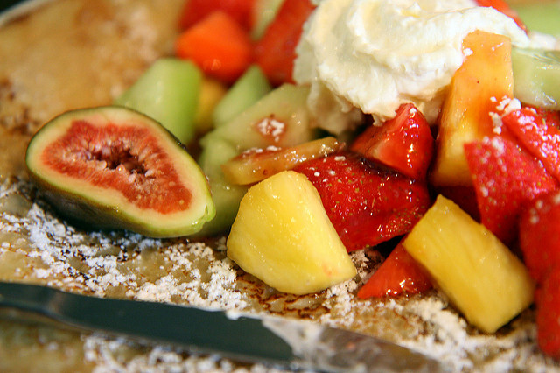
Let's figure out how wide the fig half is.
Roughly 2.9 centimeters
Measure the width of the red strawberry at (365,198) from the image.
Roughly 2.0 centimeters
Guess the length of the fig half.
Roughly 4.8 centimeters
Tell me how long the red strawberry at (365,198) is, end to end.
Roughly 3.1 centimeters
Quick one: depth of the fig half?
Roughly 17.2 centimeters
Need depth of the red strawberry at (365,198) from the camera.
Roughly 16.5 centimeters
